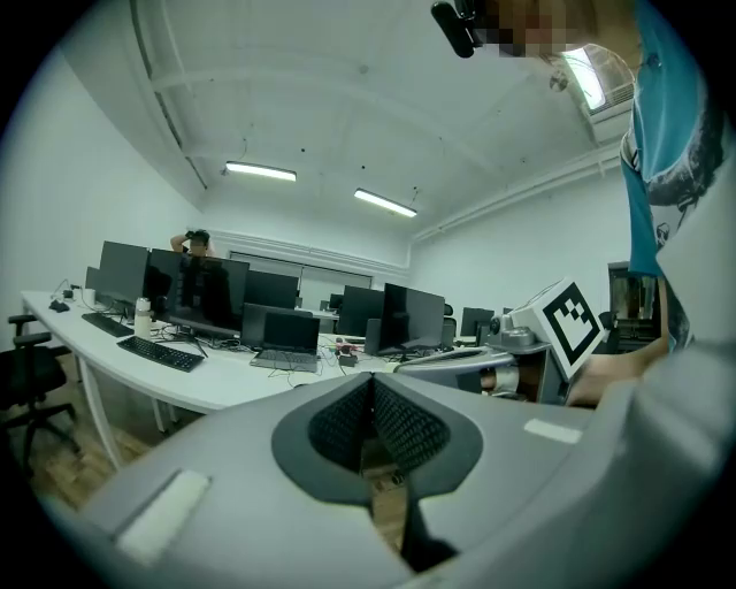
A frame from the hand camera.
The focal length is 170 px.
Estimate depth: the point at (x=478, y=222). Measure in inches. Close to 101.3 in.
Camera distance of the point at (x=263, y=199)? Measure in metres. It's about 2.953 m away.
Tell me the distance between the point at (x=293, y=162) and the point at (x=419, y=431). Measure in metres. Straight line: 3.558 m.
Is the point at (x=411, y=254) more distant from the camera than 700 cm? No
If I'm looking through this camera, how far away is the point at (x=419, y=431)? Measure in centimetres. I'd estimate 6.3 cm.
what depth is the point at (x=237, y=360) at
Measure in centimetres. It's roughly 65.2 cm from the lens.
